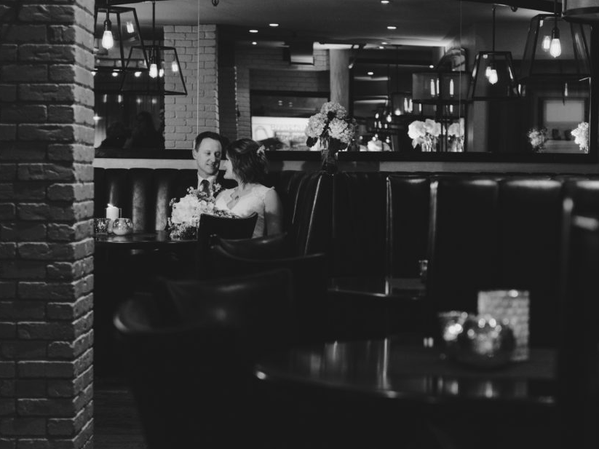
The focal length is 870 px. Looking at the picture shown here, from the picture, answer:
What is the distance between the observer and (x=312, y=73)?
30.5ft

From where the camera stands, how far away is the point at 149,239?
505cm

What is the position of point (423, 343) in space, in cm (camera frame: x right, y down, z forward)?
(31, 30, 221)

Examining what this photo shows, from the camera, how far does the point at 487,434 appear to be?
1893mm

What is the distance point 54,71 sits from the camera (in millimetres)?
3286

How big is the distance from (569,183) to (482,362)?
119 cm

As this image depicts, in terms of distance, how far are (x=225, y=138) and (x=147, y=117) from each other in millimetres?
1272

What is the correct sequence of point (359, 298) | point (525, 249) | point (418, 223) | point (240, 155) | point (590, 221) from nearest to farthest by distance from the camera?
point (590, 221) < point (525, 249) < point (359, 298) < point (418, 223) < point (240, 155)

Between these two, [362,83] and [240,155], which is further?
[362,83]

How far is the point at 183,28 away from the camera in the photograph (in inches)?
300

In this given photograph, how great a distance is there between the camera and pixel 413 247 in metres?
4.47

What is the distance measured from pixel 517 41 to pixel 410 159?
168 centimetres

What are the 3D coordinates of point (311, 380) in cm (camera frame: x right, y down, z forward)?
(2, 31, 175)

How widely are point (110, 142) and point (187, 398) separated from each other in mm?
6241

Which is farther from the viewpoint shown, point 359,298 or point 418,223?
point 418,223

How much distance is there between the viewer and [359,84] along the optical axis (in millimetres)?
8805

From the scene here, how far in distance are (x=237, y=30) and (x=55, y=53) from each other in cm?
487

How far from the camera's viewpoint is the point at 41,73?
3290 mm

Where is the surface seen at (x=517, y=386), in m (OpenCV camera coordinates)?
(0.44, 0.33, 1.74)

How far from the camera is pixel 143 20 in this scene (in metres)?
7.57

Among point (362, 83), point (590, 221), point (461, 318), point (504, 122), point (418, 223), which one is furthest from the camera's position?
point (362, 83)

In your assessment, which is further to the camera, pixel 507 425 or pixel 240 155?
pixel 240 155

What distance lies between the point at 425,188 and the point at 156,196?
8.80 ft
